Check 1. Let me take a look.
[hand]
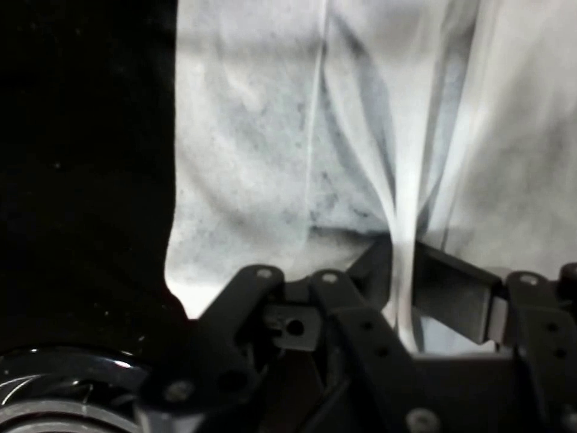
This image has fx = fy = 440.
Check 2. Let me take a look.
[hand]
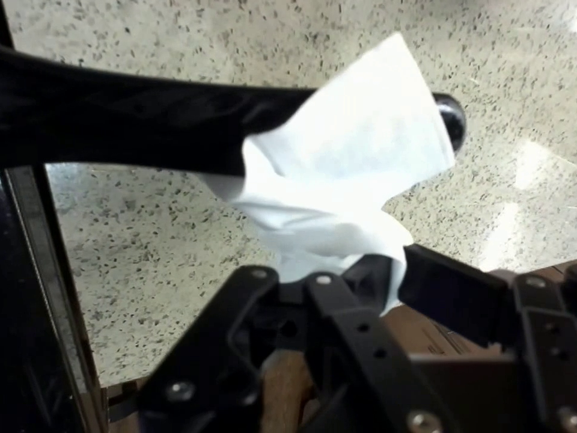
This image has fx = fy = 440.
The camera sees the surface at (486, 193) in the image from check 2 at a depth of 41.5 cm.
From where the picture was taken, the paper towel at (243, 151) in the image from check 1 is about 16.0 cm away.
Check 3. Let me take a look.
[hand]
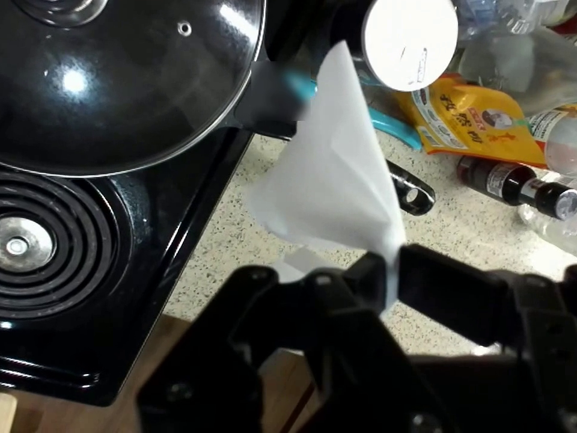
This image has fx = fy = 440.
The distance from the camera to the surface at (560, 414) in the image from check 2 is 6.8 cm.
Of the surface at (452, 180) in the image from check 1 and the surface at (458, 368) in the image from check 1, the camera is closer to the surface at (458, 368) in the image from check 1.
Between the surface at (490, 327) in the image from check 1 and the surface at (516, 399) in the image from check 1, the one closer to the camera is the surface at (516, 399) in the image from check 1.
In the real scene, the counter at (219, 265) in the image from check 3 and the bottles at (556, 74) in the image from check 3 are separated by 40.3 cm, point to point.
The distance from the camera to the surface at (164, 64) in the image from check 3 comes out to 33.5 cm.
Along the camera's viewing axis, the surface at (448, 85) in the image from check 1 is 14.2 cm out.
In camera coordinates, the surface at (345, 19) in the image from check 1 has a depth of 14.1 cm.
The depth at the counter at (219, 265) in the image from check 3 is 53.5 cm.
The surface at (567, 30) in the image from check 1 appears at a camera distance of 12.9 cm.
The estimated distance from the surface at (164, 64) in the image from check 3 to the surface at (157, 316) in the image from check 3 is 25.9 cm.
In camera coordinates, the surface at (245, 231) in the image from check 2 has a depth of 33.8 cm.
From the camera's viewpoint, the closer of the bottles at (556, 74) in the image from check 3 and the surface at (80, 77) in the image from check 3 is the surface at (80, 77) in the image from check 3.
